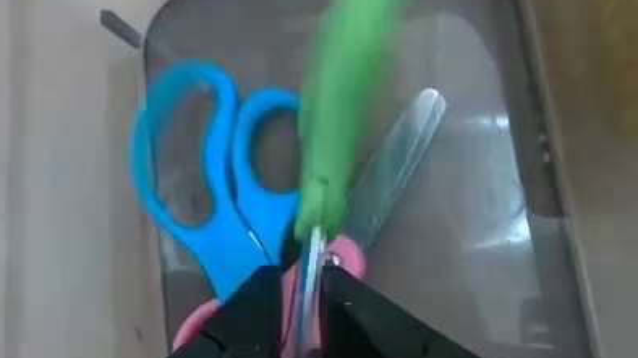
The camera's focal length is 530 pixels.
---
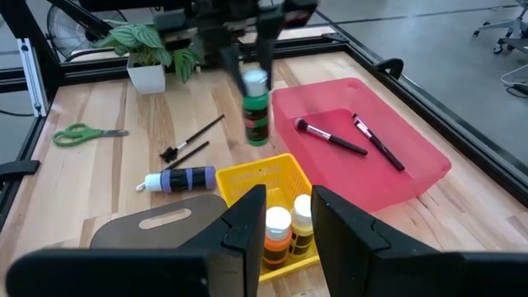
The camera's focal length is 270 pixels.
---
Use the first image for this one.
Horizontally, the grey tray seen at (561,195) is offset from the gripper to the right.
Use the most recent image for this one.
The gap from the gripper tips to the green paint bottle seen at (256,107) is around 21.9 cm.
